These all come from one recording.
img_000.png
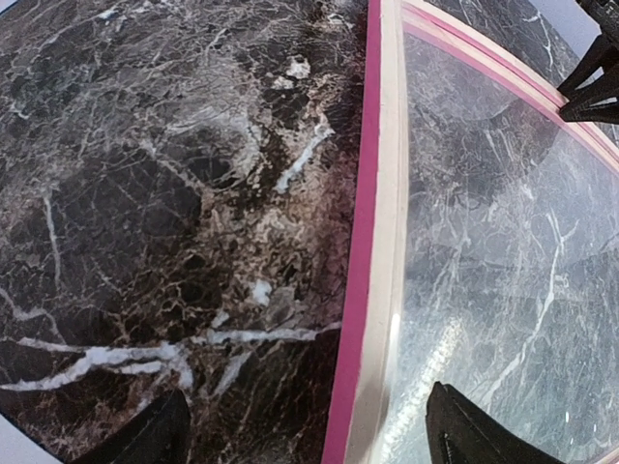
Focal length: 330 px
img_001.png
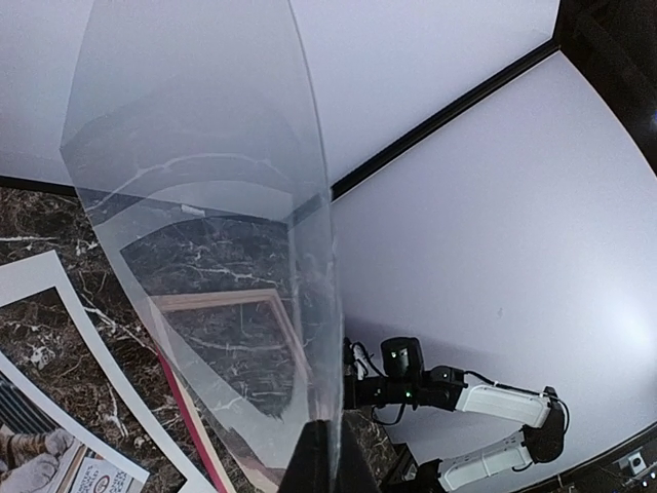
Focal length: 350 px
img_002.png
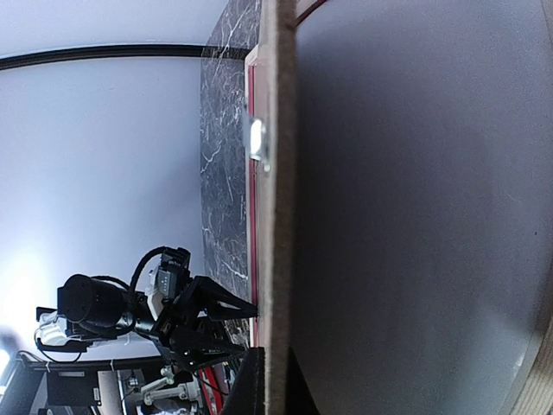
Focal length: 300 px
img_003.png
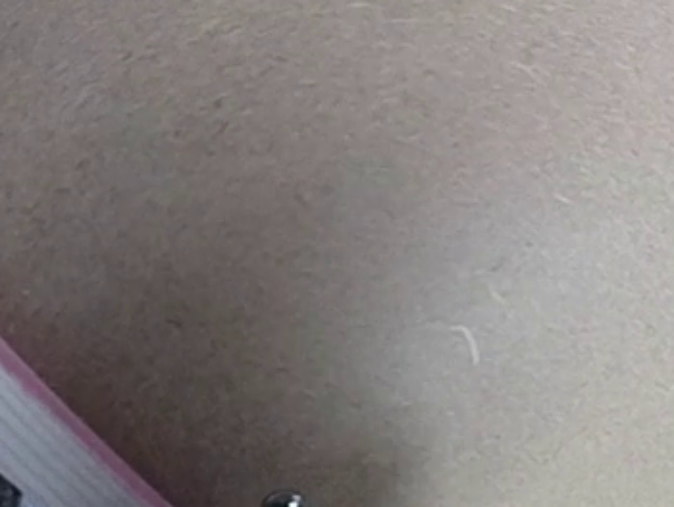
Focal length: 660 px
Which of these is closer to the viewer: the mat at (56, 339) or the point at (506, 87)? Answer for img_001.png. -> The mat at (56, 339)
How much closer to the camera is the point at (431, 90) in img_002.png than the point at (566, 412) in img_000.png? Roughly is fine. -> 3 cm
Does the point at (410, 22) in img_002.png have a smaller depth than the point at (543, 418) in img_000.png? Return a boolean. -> True
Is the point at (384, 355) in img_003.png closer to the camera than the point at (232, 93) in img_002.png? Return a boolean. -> True
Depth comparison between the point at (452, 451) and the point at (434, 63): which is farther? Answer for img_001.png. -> The point at (452, 451)
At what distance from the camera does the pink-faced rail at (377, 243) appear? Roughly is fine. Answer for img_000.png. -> About 12 cm
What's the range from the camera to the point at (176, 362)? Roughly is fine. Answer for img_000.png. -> About 11 cm
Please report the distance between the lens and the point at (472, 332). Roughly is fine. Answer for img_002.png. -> About 11 cm
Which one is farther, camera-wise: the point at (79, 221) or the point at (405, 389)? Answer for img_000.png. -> The point at (405, 389)
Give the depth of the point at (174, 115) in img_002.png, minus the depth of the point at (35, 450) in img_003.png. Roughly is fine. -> 72 cm
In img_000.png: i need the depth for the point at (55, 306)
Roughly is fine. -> About 10 cm
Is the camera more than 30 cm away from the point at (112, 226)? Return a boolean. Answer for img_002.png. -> True
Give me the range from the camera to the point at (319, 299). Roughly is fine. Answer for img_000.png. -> About 13 cm
